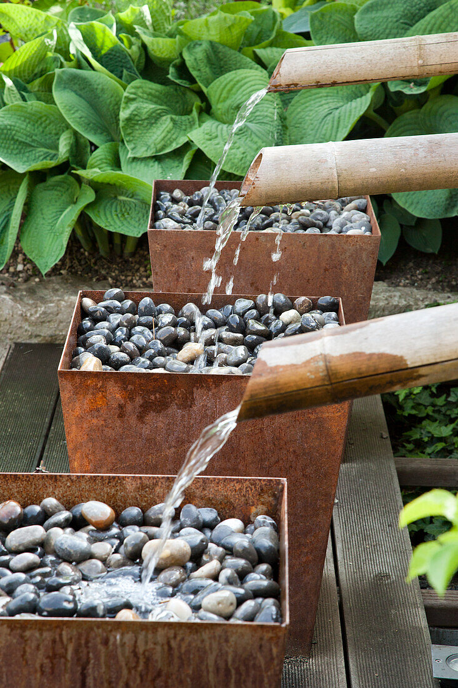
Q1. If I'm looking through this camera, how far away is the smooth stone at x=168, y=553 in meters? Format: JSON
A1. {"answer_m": 1.28}

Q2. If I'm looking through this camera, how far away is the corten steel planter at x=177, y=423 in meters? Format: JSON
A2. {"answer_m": 1.51}

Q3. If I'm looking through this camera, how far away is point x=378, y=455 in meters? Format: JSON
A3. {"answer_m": 2.14}

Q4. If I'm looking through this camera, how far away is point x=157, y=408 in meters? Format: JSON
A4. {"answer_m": 1.50}

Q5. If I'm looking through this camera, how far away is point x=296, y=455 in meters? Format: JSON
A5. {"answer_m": 1.53}

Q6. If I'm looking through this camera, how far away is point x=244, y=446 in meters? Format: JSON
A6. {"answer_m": 1.52}

